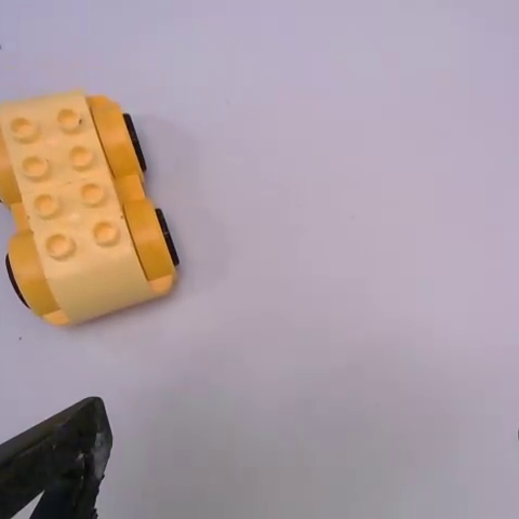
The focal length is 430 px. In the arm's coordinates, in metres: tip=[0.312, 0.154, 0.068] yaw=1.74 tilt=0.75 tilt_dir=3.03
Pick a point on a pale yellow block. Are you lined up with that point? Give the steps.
Pale yellow block: pixel (90, 262)
Going straight down, the gripper lands at: (261, 399)
Gap right in the picture ≈ -0.069 m
Gap up in the picture ≈ 0.050 m
Picture right, in the arm's axes = (cos(yaw), sin(yaw)) = (cos(1.74), sin(1.74)) = (-0.168, 0.986)
Picture up, in the arm's axes = (-sin(yaw), cos(yaw)) = (-0.986, -0.168)
Move = gap right * picture right + gap up * picture up = -0.069 * (-0.168, 0.986) + 0.050 * (-0.986, -0.168) = (-0.038, -0.076) m
Goal = tip + move = (0.312, 0.154) + (-0.038, -0.076) = (0.274, 0.078) m
Distance to move = sqrt((-0.038)^2 + (-0.076)^2) = 0.085 m
Lined up (within 0.02 m)? 0.085 >= 0.02, so no
